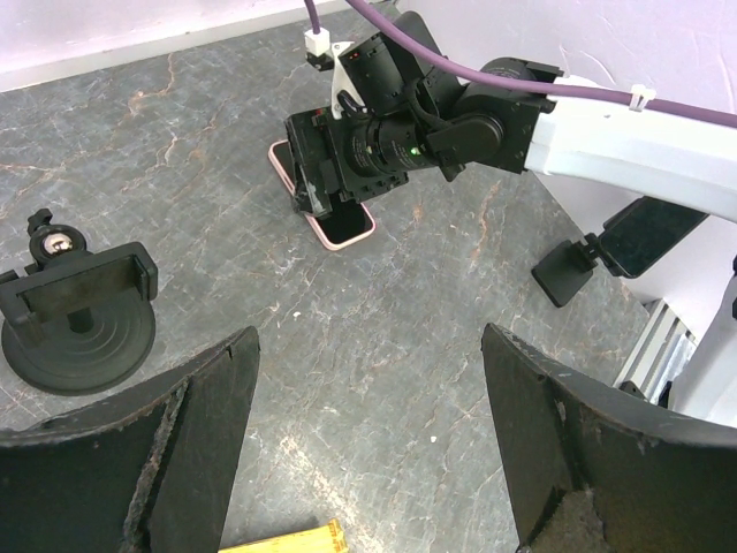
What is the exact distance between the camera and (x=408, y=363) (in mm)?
520

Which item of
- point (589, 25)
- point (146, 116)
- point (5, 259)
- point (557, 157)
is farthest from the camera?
point (589, 25)

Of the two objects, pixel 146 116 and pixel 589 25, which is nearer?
pixel 146 116

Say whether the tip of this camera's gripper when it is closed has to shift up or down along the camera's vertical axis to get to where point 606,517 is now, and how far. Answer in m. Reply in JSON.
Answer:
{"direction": "down", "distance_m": 0.018}

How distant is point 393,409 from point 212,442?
401 mm

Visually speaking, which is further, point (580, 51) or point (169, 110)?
point (580, 51)

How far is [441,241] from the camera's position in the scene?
2.015 ft

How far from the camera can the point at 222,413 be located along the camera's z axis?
115mm

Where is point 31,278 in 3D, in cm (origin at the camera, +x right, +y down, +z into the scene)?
(-17.4, 0.0, 22.6)

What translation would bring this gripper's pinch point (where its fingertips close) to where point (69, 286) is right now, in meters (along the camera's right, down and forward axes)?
(-0.161, -0.014, 0.089)

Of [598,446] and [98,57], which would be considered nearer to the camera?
[598,446]

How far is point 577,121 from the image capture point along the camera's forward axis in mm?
302

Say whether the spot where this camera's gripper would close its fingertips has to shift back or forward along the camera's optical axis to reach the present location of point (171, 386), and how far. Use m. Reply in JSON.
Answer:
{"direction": "back", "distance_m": 0.054}

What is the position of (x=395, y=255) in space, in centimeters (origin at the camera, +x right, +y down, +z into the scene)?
(2.5, -2.9, 57.1)

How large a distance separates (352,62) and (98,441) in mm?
341

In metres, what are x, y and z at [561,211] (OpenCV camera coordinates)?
(0.312, -0.112, 0.755)

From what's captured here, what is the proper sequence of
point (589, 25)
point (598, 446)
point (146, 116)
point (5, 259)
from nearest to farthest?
point (598, 446), point (5, 259), point (146, 116), point (589, 25)

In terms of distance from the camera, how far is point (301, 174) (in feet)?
1.571

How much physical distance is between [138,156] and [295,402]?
0.307 metres

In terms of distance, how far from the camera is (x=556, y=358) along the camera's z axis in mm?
623

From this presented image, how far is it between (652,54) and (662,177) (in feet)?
1.406

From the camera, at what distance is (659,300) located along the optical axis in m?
0.784

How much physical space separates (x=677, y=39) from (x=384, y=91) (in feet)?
1.584

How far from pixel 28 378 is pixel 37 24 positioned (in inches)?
13.82

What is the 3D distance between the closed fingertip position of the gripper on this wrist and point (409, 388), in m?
0.377

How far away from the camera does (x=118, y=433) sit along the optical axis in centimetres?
7.1

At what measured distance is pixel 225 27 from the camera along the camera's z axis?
1.963 ft
